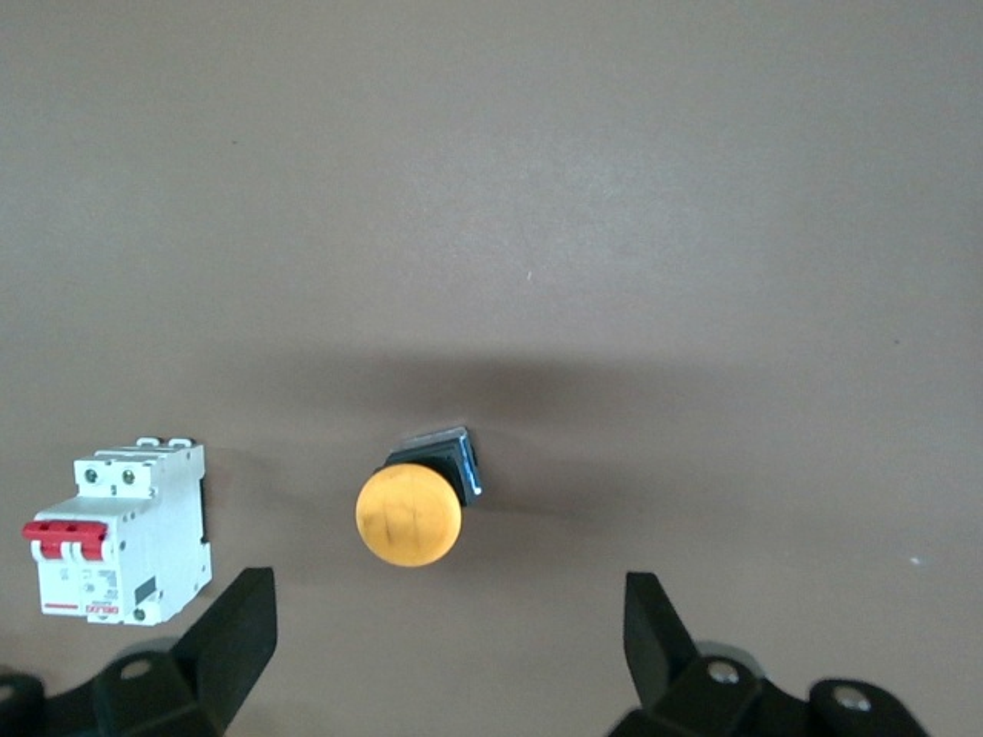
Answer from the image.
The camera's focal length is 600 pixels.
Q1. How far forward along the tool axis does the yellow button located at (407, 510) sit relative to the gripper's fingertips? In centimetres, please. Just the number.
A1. 5.4

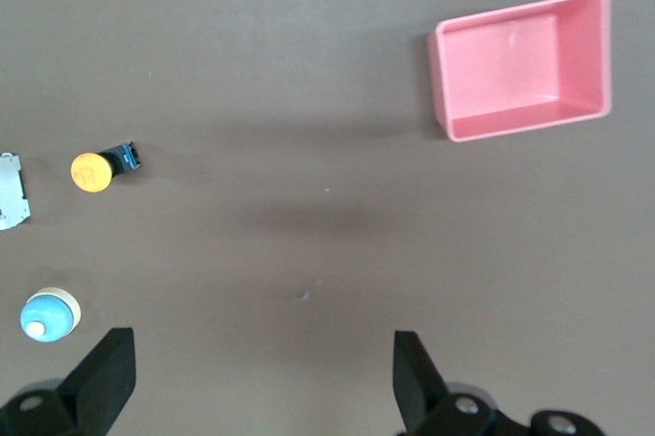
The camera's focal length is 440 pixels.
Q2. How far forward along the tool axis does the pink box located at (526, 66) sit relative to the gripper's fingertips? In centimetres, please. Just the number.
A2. 30.5

